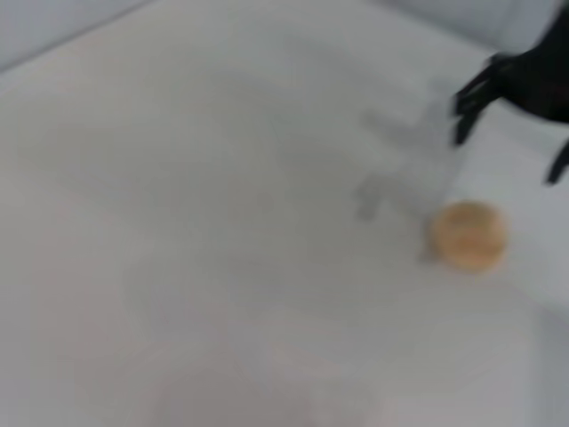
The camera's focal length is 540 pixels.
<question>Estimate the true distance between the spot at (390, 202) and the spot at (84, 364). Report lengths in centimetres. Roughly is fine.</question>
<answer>28</answer>
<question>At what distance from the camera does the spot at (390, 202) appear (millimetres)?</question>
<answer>473</answer>
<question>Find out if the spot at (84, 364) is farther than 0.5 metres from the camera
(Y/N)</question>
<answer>N</answer>
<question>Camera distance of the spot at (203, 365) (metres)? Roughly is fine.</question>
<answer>0.32</answer>
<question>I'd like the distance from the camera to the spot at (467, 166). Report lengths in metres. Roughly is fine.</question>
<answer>0.55</answer>
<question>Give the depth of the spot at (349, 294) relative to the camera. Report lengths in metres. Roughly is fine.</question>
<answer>0.39</answer>
